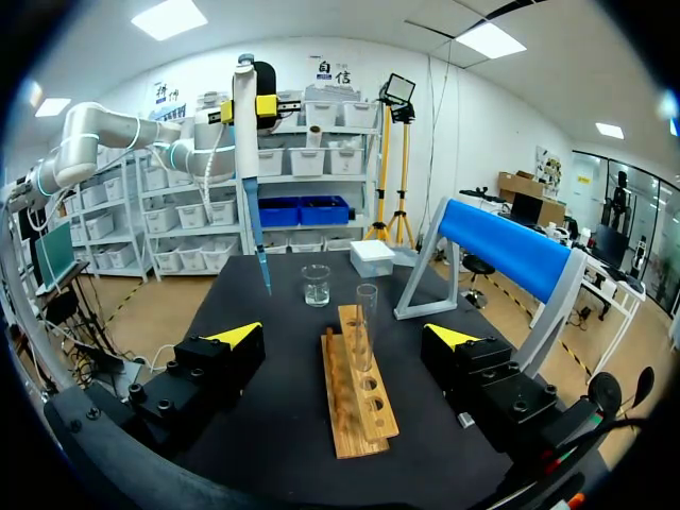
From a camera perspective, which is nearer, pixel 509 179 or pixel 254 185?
pixel 254 185

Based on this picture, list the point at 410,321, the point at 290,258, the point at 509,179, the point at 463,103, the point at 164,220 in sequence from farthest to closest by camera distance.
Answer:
the point at 509,179, the point at 463,103, the point at 164,220, the point at 290,258, the point at 410,321

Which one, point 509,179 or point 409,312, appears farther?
point 509,179

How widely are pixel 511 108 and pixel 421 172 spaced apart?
7.137ft

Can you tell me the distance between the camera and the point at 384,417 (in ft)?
0.620

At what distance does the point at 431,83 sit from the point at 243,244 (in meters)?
2.812

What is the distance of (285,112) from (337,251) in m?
0.595

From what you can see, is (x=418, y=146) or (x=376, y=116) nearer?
(x=376, y=116)

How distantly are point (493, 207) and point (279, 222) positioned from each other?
2.006 metres

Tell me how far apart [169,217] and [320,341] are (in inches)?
86.85

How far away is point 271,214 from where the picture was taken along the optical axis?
5.789 ft

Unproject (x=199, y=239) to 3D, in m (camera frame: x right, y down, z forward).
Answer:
(-1.551, -0.100, 2.032)

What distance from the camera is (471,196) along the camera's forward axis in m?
2.097

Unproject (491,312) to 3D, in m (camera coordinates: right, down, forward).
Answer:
(1.278, 0.557, 1.594)

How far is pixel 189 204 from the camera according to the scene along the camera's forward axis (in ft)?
6.748

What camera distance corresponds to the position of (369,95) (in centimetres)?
202.8

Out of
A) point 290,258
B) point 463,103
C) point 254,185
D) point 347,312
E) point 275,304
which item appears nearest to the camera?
point 254,185

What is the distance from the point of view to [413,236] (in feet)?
9.065

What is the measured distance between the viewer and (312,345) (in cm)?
39.8

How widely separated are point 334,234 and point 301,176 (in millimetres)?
834

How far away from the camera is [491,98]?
86.03 inches

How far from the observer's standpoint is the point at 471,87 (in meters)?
2.107

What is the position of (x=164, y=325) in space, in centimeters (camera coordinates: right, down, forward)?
(-143.9, 61.2, 127.8)
